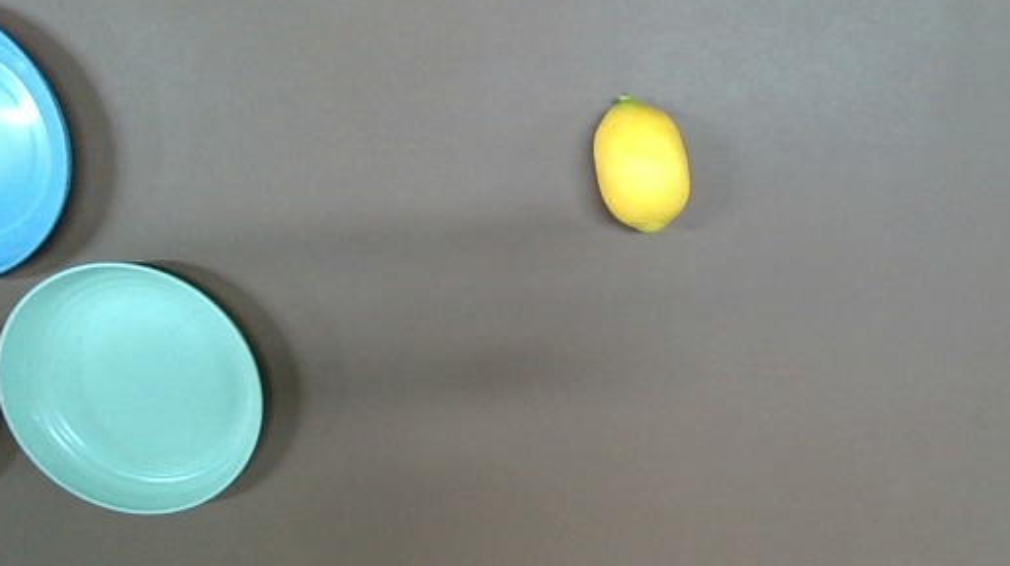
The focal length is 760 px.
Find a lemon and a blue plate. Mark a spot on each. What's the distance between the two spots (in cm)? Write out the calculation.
Lemon: at (637, 147), depth ≈ 48.0 cm
Blue plate: at (126, 377), depth ≈ 57.3 cm
Difference in the image plane ≈ 41.7 cm
Depth difference = 57.3 - 48.0 = 9.3 cm
Straight-line distance = √(difference in the image plane² + depth difference²) = √(41.7² + 9.3²) = 42.7 cm
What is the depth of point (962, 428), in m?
0.574
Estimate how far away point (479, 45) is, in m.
0.517
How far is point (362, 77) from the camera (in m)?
0.523
